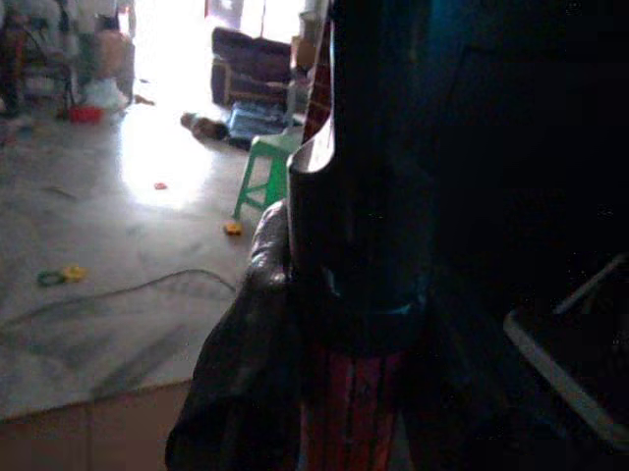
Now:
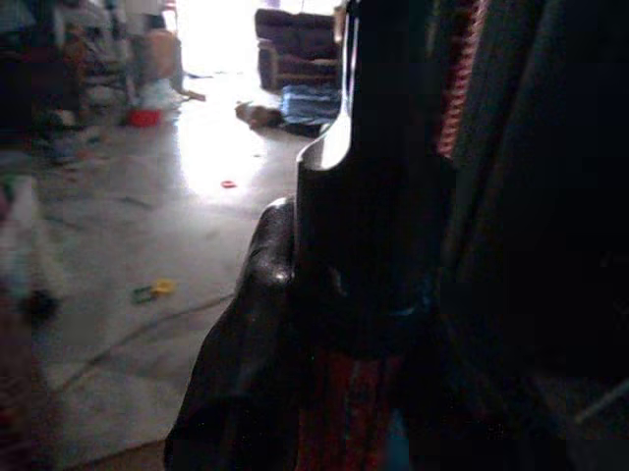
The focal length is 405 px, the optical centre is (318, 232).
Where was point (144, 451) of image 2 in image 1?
[22, 422]
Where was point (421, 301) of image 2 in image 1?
on the gripper
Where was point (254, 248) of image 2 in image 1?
on the gripper
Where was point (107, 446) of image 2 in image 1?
out of view
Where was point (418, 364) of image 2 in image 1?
on the gripper
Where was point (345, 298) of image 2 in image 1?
on the gripper
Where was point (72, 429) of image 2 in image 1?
out of view
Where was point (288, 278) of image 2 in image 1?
on the gripper
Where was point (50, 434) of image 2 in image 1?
out of view
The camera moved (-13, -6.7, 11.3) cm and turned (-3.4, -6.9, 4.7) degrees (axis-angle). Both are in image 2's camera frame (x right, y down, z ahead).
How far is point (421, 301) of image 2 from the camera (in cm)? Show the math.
Match in image 1: it moves with the camera, so can't triangulate
Depth by eye: about 6.2 cm
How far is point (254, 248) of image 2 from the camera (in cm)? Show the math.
Match in image 1: it moves with the camera, so can't triangulate
Depth by eye: about 7.7 cm
